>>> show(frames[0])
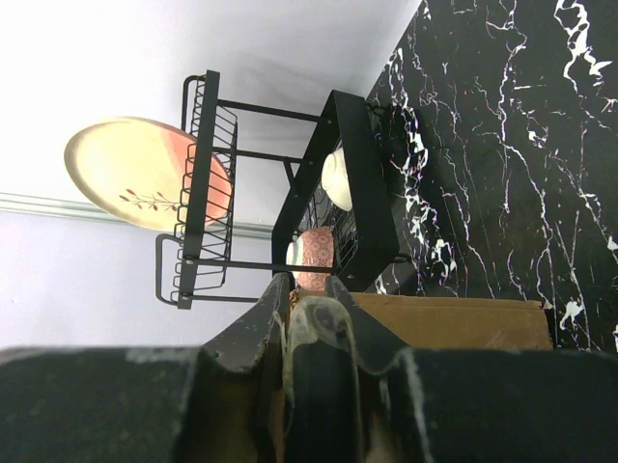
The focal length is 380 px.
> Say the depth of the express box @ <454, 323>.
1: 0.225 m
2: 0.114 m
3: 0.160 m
1
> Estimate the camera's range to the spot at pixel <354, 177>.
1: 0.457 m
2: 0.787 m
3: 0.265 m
1
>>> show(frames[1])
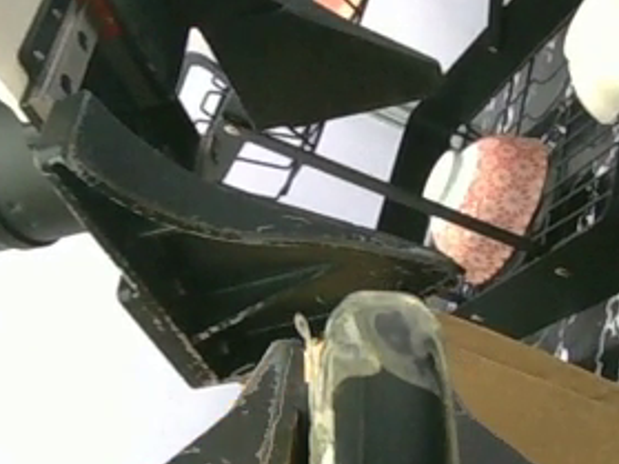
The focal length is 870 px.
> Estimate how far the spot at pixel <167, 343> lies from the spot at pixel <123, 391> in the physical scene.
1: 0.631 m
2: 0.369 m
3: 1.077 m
1
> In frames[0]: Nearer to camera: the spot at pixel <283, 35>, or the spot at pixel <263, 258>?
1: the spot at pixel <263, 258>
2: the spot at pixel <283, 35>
2
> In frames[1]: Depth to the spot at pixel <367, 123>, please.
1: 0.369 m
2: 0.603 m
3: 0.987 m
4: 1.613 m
3
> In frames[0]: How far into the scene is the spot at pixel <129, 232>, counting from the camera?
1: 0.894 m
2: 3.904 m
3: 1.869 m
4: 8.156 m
1
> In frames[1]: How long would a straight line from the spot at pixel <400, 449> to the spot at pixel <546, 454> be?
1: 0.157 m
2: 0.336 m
1
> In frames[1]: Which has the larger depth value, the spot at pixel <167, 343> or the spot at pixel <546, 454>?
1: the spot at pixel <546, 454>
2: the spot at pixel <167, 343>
2
